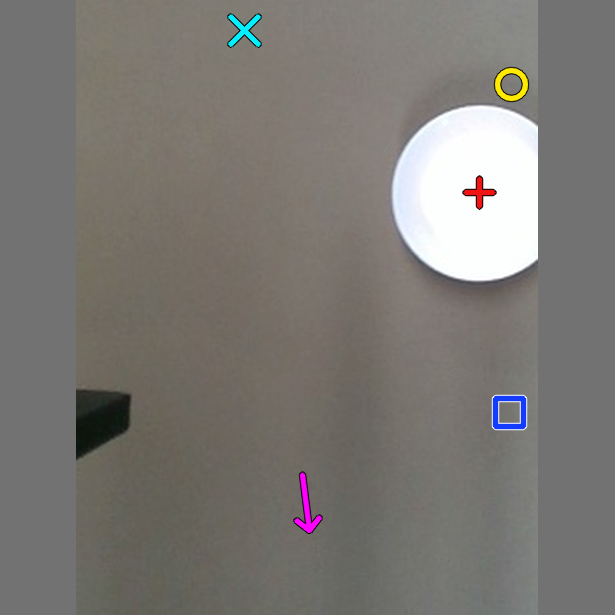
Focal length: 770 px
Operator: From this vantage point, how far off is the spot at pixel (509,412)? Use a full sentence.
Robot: The camera depth at the spot at pixel (509,412) is 22.3 inches.
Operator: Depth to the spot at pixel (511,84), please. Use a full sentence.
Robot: The range from the camera to the spot at pixel (511,84) is 21.1 inches.
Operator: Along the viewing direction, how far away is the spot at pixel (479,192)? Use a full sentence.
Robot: From where the picture was taken, the spot at pixel (479,192) is about 21.6 inches away.
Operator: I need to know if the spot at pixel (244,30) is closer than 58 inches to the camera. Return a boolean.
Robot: true
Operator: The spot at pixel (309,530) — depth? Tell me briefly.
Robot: The spot at pixel (309,530) sits 24.8 inches from the camera.
